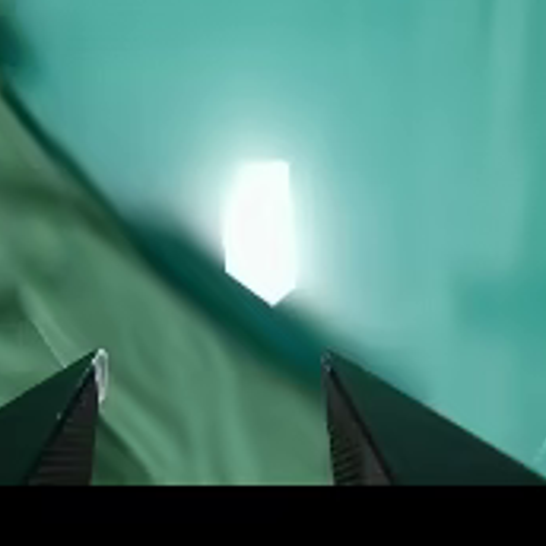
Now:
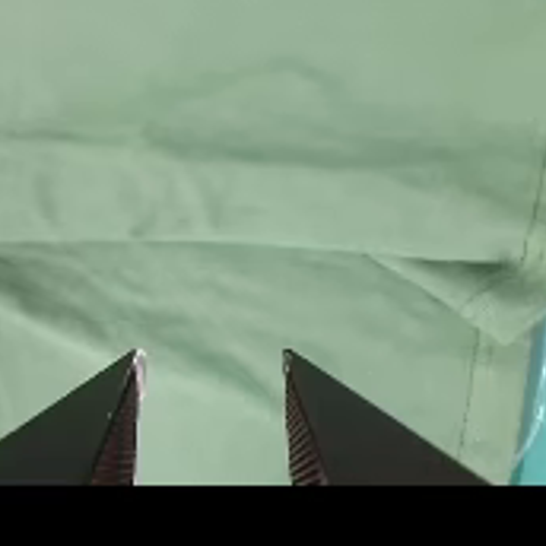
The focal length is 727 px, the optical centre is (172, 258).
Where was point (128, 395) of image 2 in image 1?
on the gripper
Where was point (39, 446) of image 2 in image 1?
on the gripper
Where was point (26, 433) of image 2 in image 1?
on the gripper
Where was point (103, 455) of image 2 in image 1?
on the gripper
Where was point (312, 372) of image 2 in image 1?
on the gripper
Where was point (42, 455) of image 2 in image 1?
on the gripper
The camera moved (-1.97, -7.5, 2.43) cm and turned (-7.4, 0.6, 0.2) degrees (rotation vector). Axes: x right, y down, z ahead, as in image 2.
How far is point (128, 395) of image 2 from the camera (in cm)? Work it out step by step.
In image 1: it moves with the camera, so can't triangulate
Estimated depth ≈ 14.9 cm
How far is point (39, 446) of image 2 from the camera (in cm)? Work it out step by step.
In image 1: it moves with the camera, so can't triangulate
Estimated depth ≈ 11.8 cm
